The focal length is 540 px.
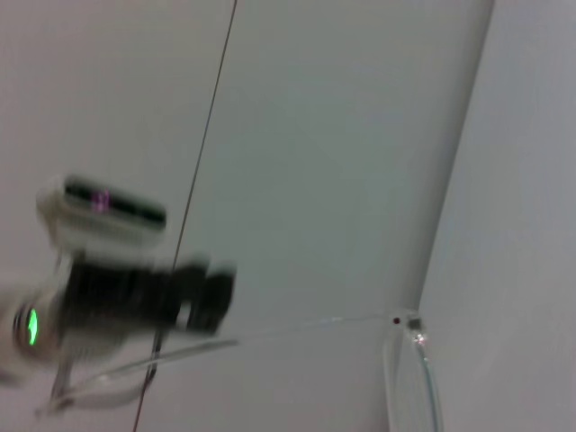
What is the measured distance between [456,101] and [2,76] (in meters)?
0.58

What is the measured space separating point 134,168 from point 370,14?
36.2 centimetres

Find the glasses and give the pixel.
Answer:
[413,322]

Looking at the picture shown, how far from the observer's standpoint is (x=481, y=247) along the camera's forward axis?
2.186 feet

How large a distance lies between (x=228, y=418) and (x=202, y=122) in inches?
15.82

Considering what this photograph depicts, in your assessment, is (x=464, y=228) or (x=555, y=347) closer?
(x=555, y=347)

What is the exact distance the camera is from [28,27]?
614 mm

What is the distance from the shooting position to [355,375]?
0.80 m

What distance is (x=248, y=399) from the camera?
0.76 metres

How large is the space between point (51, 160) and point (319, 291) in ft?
1.25

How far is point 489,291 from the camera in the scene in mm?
639

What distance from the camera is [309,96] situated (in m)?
0.71

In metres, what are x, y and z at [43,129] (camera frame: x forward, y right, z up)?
(0.633, -0.288, 0.102)

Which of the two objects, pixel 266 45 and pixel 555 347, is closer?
pixel 555 347

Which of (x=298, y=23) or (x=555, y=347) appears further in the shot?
(x=298, y=23)

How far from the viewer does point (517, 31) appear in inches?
27.30

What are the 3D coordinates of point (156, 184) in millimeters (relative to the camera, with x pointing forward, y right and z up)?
(678, -172, 40)

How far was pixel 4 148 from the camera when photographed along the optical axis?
0.62 meters
